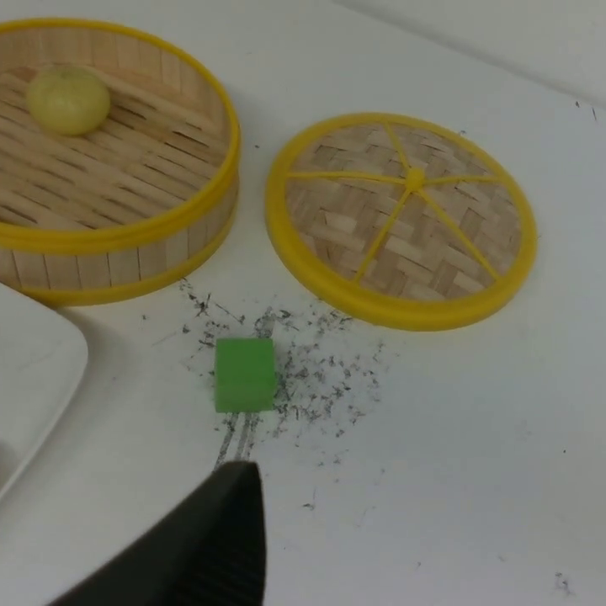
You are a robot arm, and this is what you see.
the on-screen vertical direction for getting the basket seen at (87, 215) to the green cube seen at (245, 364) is down
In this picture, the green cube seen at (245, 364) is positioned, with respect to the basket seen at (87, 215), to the right.
